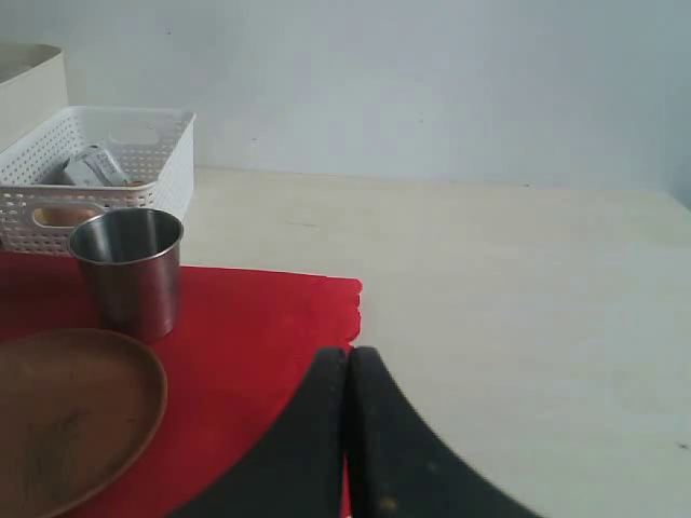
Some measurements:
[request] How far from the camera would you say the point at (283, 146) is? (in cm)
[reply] 68.6 cm.
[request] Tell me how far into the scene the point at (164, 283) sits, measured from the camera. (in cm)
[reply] 37.8 cm.
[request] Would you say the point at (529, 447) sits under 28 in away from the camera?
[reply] Yes.
